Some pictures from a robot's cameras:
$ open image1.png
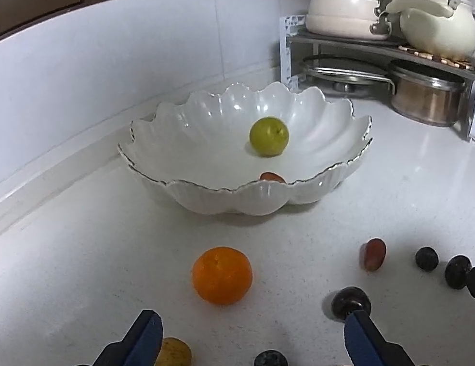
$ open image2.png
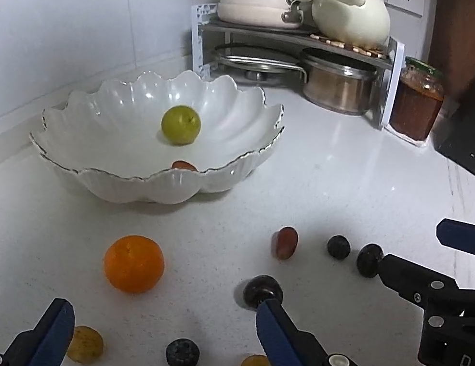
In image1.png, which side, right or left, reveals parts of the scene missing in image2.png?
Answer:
left
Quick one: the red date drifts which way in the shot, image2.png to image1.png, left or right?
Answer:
right
